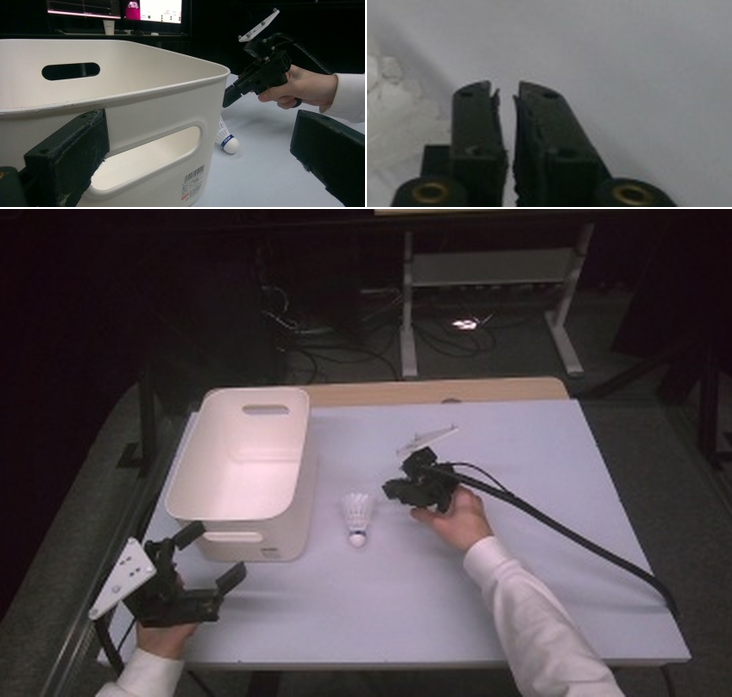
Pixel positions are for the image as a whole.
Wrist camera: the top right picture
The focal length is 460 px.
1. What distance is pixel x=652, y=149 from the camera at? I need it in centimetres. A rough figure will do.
16 centimetres.
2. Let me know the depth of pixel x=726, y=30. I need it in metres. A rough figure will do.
0.18 metres.
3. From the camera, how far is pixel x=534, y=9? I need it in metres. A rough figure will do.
0.18 metres.
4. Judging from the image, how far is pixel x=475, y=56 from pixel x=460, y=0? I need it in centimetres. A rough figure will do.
3 centimetres.
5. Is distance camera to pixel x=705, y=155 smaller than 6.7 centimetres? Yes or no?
No.
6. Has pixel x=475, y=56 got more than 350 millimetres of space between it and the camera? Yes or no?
No.
